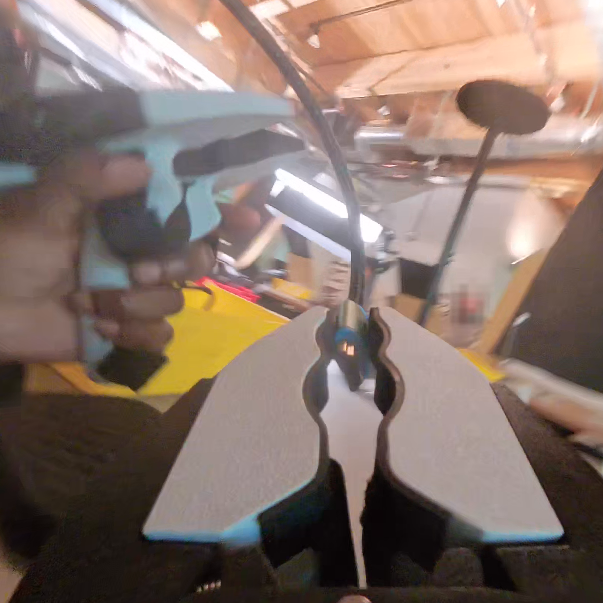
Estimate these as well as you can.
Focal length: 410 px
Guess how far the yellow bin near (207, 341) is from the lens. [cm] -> 46.6
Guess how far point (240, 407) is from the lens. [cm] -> 8.7
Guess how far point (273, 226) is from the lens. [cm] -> 123.3
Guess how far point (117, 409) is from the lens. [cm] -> 34.6
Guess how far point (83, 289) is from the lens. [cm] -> 19.3
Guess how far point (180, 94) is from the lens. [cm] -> 17.5
